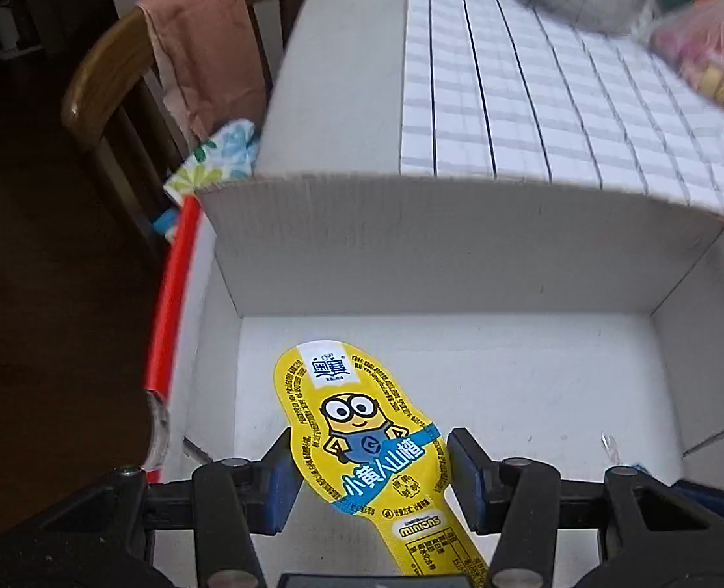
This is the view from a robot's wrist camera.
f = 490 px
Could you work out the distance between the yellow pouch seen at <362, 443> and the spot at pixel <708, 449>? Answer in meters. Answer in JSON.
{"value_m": 0.215}

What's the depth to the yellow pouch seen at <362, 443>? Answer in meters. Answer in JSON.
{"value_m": 0.137}

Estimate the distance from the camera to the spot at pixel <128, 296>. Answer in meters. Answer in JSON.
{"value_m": 1.150}

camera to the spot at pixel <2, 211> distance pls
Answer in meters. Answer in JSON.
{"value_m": 1.326}

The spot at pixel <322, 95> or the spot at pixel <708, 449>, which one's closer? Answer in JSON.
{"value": "spot at pixel <708, 449>"}

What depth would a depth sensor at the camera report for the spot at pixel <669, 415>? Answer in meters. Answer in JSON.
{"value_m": 0.253}

